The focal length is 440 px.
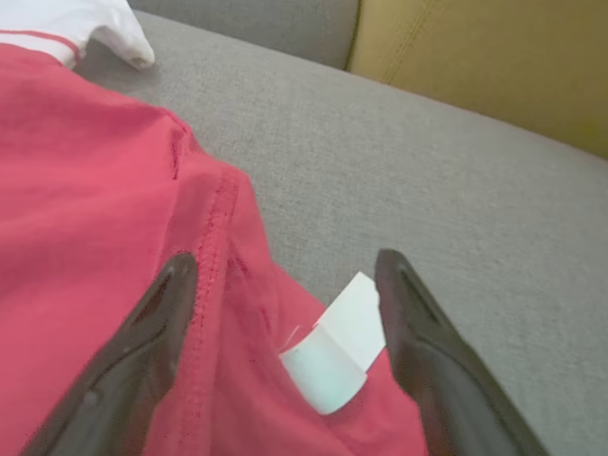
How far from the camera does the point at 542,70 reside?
370 millimetres

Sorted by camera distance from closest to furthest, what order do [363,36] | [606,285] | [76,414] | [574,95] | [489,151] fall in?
1. [76,414]
2. [606,285]
3. [489,151]
4. [574,95]
5. [363,36]

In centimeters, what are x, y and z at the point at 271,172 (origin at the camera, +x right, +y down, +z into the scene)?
(-1.6, -2.8, 22.0)

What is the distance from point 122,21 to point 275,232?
0.456ft

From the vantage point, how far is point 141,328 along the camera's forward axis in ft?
0.270

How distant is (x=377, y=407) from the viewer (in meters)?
0.149

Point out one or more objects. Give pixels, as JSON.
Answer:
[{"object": "white tag", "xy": [340, 347]}]

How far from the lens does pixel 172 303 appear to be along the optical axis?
0.090m

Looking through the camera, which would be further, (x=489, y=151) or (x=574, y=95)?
(x=574, y=95)

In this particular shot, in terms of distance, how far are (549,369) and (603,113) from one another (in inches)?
11.59

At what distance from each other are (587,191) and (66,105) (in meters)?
0.318

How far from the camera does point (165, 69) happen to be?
0.808 feet

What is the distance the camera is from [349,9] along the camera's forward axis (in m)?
0.448

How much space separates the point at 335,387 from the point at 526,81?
0.340 m

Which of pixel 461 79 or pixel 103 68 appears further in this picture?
pixel 461 79

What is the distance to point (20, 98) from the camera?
0.168 m

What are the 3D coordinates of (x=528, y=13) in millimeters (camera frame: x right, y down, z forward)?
(166, -159, 335)

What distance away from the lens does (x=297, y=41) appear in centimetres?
43.2
